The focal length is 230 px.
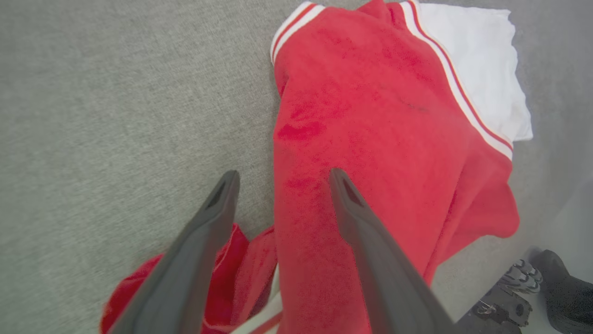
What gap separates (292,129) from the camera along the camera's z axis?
0.415 ft

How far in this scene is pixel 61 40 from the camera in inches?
5.22

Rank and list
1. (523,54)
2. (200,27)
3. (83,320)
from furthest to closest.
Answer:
1. (523,54)
2. (200,27)
3. (83,320)

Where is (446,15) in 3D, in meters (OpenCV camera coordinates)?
(0.140, -0.134, 0.200)

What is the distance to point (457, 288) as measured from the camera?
0.180 metres

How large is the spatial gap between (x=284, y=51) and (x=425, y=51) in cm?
11.3

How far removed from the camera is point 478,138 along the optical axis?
17.8 centimetres

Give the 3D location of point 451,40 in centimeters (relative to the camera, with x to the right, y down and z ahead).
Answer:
(13.9, -10.6, 19.4)

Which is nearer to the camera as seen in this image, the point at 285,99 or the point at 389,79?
the point at 285,99

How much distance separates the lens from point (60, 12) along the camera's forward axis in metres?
0.136

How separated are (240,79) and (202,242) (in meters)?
0.115

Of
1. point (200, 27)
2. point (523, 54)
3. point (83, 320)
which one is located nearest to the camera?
point (83, 320)

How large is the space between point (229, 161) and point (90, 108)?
0.285ft

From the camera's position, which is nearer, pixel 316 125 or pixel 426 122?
pixel 316 125

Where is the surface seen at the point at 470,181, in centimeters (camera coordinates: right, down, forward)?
(13.0, 1.6, 16.2)

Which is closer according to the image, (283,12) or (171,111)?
(171,111)

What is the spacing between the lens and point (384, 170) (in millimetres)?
130

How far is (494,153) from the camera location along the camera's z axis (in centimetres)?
17.8

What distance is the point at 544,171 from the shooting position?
224mm

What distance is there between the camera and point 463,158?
0.509 feet

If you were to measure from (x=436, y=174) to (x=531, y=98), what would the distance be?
195mm

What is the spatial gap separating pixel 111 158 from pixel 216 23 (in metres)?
0.111

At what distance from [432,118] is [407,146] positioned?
0.036m
